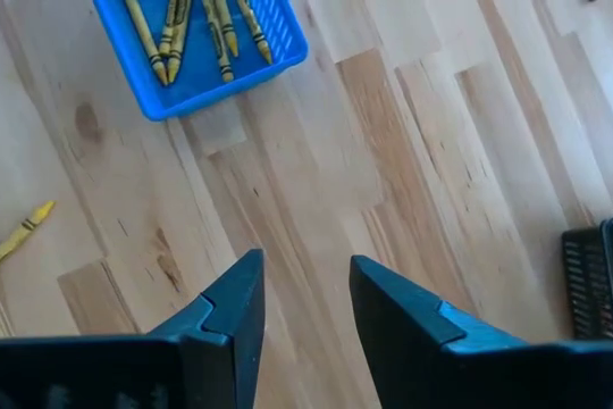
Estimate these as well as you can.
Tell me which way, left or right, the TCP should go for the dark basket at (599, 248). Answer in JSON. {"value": "right"}
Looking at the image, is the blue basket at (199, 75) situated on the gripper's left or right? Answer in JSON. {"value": "left"}
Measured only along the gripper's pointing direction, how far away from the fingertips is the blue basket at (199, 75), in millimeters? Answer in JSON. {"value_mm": 207}
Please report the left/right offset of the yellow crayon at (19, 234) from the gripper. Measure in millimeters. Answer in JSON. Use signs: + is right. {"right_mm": -209}
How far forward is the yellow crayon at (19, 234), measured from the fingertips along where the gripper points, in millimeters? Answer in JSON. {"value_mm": 154}
